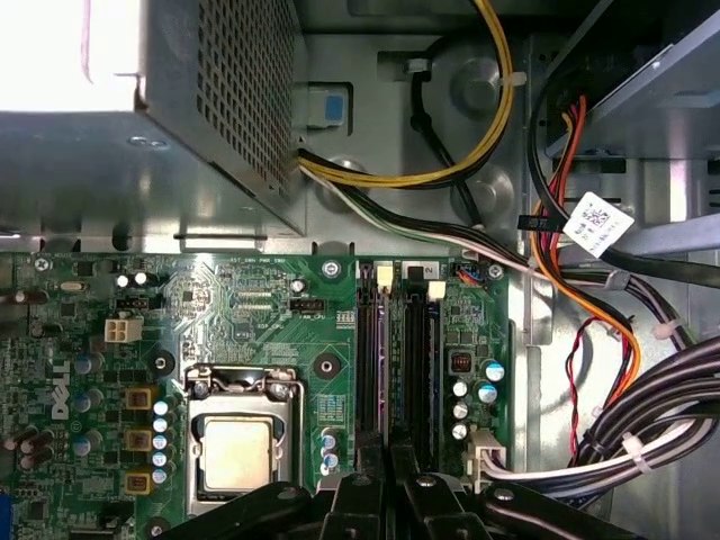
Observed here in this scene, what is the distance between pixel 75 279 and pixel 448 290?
169 millimetres

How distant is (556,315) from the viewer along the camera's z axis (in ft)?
0.68

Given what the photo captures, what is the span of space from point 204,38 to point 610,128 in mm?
151

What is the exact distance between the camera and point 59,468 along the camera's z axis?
0.20 metres

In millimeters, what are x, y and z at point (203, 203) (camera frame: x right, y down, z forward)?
(-44, -20, 126)

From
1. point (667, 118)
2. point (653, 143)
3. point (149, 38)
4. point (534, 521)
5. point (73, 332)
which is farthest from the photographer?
point (73, 332)

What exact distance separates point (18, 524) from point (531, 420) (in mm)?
236

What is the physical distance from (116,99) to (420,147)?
16.6 centimetres

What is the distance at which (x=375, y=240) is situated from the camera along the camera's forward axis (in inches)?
8.15

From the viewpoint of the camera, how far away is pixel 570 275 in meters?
0.18

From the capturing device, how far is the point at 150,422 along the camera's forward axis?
7.74 inches

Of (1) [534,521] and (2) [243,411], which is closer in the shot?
(1) [534,521]

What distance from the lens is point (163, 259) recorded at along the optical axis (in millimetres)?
201

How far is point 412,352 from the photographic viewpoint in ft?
0.62

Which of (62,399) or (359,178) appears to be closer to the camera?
(359,178)

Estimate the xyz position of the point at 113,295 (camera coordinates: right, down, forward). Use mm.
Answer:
(-111, 9, 201)

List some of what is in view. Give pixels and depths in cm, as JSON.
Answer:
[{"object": "processor socket", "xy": [239, 450], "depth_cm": 19.2}, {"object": "grey power supply", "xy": [170, 111], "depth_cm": 6.7}]

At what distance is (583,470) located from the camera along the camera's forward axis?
13.6 centimetres
